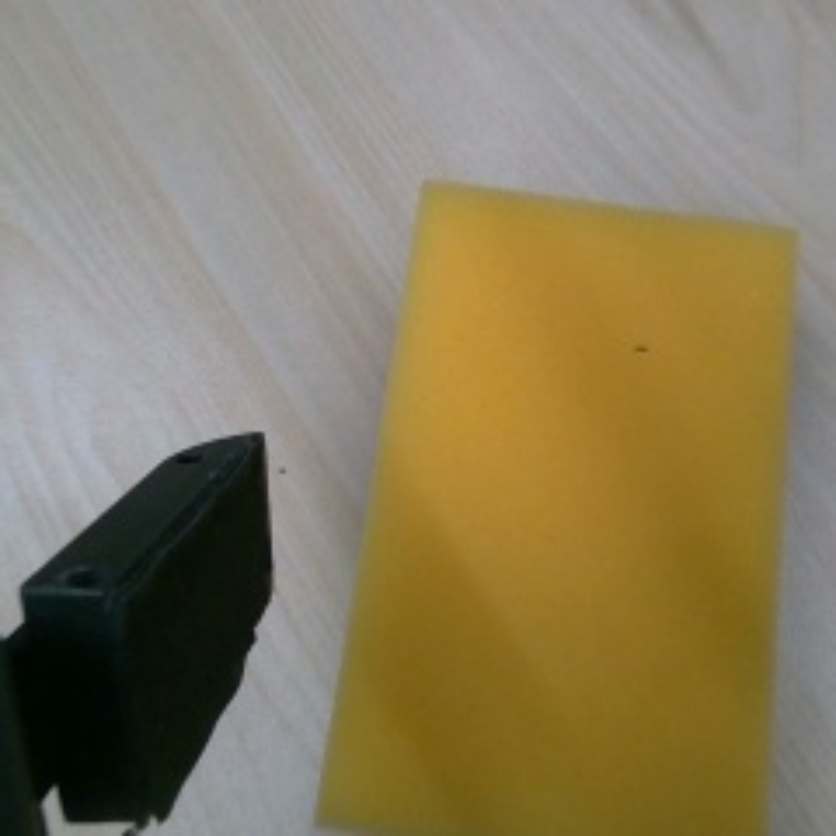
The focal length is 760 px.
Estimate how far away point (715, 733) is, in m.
0.12
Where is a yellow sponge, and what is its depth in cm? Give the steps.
Pixel: (552, 701)
Edge pixels: (373, 503), (773, 556)
Apparent span = √((773 - 373)² + (556 - 503)²) = 403 px
Actual span ≈ 6.7 cm
Distance from the camera = focal length · actual span / apparent span = 760 · 6.7 / 403 = 12.6 cm
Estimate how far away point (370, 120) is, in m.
0.18
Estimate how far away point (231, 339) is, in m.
0.17
